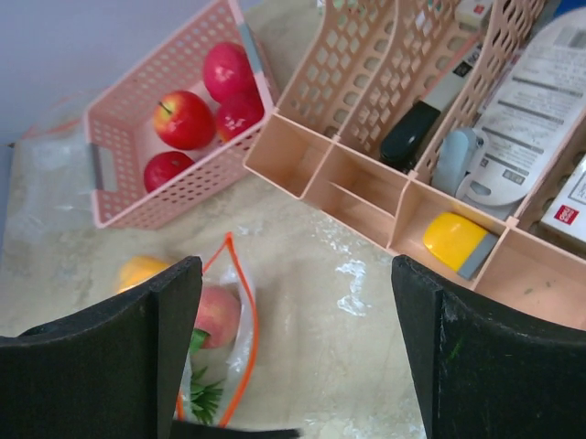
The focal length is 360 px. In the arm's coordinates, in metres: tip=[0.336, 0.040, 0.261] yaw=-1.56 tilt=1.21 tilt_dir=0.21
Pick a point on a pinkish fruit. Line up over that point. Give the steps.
Pinkish fruit: pixel (218, 311)
Where the gripper would land: (414, 297)
Error right in the picture ≈ -0.199 m
Error up in the picture ≈ -0.012 m
Picture right, in the arm's axes = (cos(yaw), sin(yaw)) = (cos(-1.56), sin(-1.56)) = (0.011, -1.000)
Picture up, in the arm's axes = (-sin(yaw), cos(yaw)) = (1.000, 0.011)
Move = error right × picture right + error up × picture up = -0.199 × (0.011, -1.000) + (-0.012) × (1.000, 0.011) = (-0.014, 0.199) m
Goal = tip + move = (0.336, 0.040) + (-0.014, 0.199) = (0.322, 0.239) m
Length of the move = √((-0.014)² + 0.199²) = 0.199 m
Already lined up (within 0.02 m)? 0.199 ≥ 0.02, so no
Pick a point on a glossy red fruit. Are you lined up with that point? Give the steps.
Glossy red fruit: pixel (166, 165)
Where the gripper would land: (414, 297)
Error right in the picture ≈ -0.277 m
Error up in the picture ≈ 0.170 m
Picture right, in the arm's axes = (cos(yaw), sin(yaw)) = (cos(-1.56), sin(-1.56)) = (0.011, -1.000)
Picture up, in the arm's axes = (-sin(yaw), cos(yaw)) = (1.000, 0.011)
Move = error right × picture right + error up × picture up = -0.277 × (0.011, -1.000) + 0.170 × (1.000, 0.011) = (0.167, 0.279) m
Goal = tip + move = (0.336, 0.040) + (0.167, 0.279) = (0.503, 0.319) m
Length of the move = √(0.167² + 0.279²) = 0.325 m
Lined up (within 0.02 m)? 0.325 ≥ 0.02, so no
